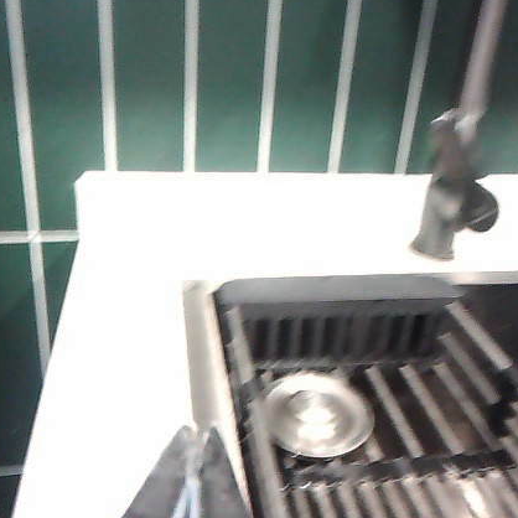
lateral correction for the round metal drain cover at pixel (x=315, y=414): right
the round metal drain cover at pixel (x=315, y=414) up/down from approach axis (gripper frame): 24.7 cm down
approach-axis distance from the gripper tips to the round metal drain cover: 23.1 cm
